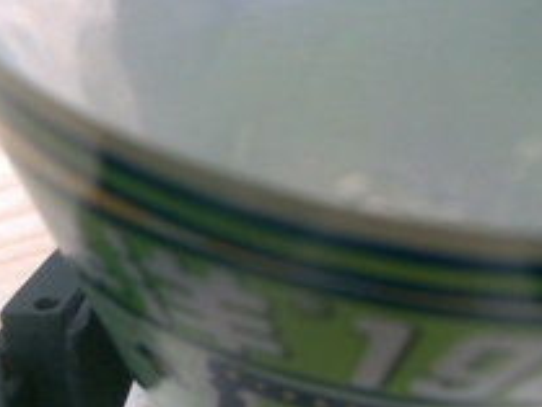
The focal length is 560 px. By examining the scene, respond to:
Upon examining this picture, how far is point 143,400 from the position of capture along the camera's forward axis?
0.113m

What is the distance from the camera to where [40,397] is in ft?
0.228

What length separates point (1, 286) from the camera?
13.5 cm

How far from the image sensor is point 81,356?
0.071 m
